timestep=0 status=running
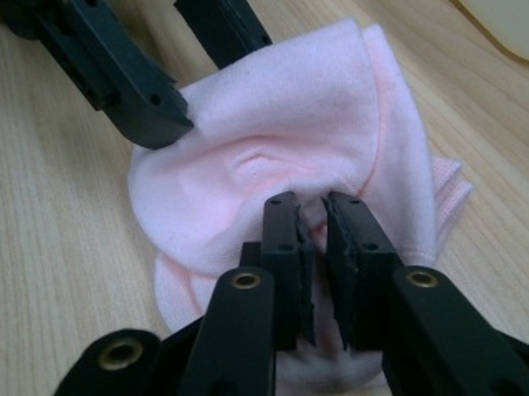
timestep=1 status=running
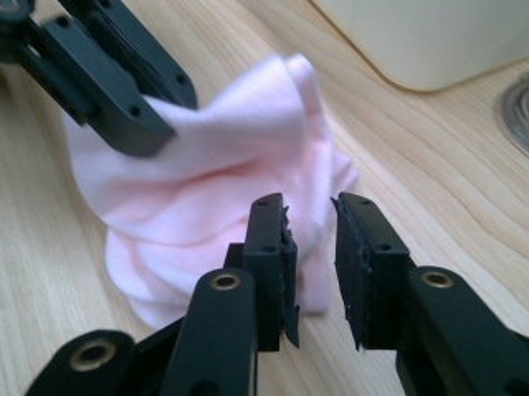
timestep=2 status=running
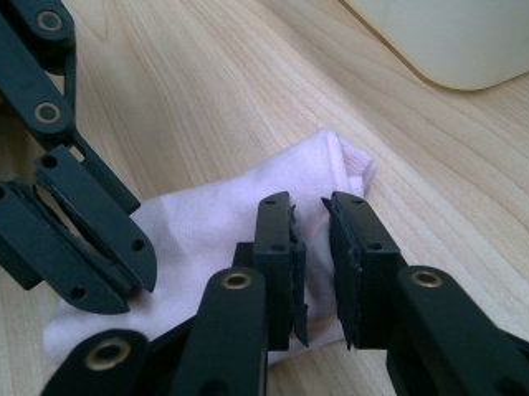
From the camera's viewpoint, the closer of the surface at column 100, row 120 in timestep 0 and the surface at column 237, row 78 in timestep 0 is the surface at column 237, row 78 in timestep 0.
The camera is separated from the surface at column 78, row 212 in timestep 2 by 9 cm.
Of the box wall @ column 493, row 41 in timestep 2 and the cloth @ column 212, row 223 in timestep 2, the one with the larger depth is the box wall.
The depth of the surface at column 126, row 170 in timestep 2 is 15 cm.
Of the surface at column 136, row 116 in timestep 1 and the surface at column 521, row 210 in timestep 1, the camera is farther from the surface at column 521, row 210 in timestep 1.
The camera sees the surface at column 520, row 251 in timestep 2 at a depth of 12 cm.
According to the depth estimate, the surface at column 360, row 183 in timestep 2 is 11 cm from the camera.
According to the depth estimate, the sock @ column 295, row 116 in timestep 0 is 9 cm from the camera.
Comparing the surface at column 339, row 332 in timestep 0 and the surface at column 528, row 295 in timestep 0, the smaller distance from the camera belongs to the surface at column 339, row 332 in timestep 0.
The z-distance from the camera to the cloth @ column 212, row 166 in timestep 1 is 10 cm.
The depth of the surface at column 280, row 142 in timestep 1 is 10 cm.
